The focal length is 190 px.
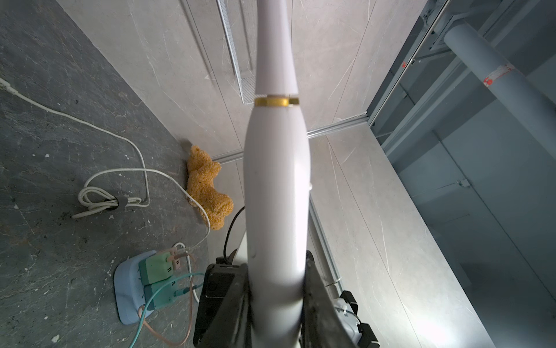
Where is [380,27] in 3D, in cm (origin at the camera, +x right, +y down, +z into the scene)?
(33.2, -42.0, 62.6)

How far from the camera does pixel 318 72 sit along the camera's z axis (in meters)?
0.713

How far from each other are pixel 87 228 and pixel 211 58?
1.547 feet

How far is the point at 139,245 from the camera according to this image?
409mm

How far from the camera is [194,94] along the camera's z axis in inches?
25.31

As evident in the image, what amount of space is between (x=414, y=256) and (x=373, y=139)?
0.537 metres

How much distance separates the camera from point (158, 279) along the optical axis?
1.089 feet

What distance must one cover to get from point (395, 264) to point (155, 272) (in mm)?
841

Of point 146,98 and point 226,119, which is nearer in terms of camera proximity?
point 146,98

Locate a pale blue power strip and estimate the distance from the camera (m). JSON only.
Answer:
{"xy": [123, 286], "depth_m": 0.313}

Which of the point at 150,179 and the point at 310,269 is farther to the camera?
the point at 150,179

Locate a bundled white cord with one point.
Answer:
(114, 199)

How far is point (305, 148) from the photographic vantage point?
0.216 ft

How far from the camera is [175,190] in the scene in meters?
0.638

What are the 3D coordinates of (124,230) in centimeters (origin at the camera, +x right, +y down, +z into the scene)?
(-29.7, 11.7, 37.6)

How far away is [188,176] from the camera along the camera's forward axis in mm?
752

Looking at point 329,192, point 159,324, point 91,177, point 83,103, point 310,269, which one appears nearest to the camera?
point 310,269

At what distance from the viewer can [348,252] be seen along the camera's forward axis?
81.1 cm

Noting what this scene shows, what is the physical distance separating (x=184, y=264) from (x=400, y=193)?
3.008 feet
